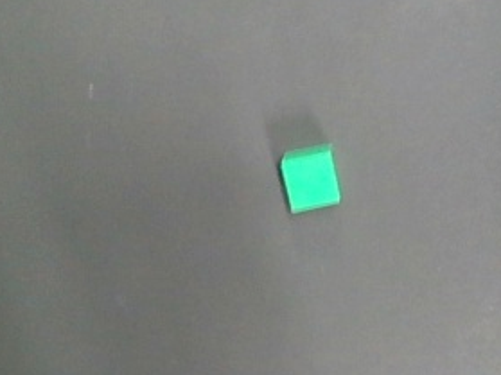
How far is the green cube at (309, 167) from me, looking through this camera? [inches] 18.9 in
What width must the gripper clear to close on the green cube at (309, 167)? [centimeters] 3.6 cm
